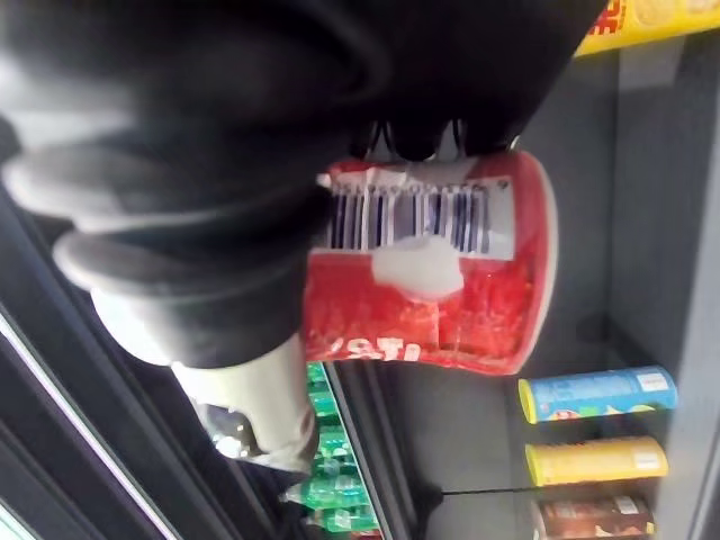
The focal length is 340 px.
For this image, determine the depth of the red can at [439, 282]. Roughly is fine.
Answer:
Close to 3 in.
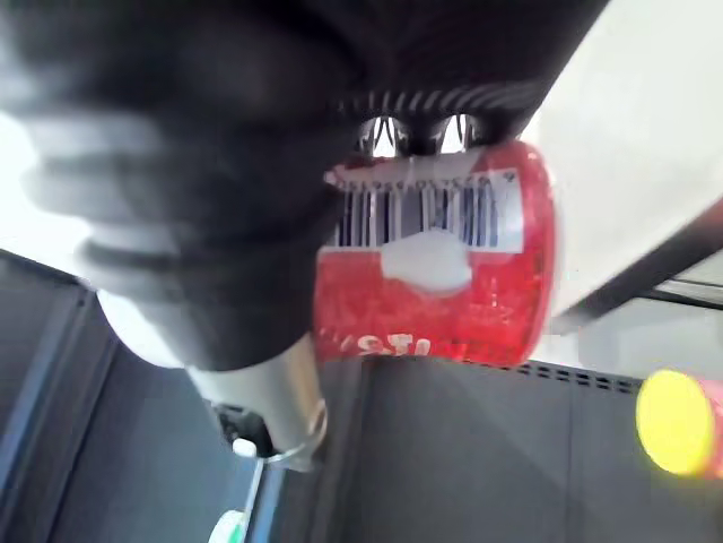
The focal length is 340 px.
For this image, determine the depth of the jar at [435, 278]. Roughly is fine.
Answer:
Close to 3 in.
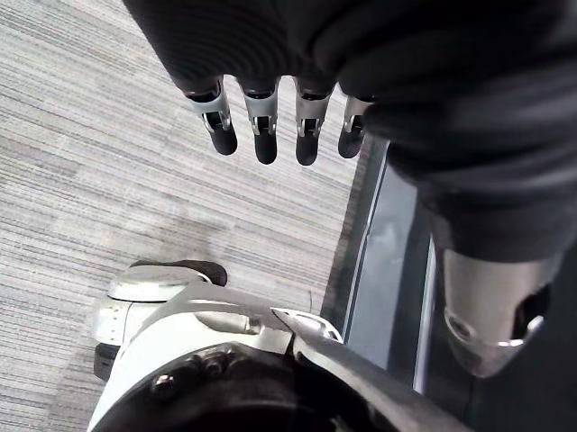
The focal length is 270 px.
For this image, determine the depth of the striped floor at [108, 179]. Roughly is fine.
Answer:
Close to 21 in.
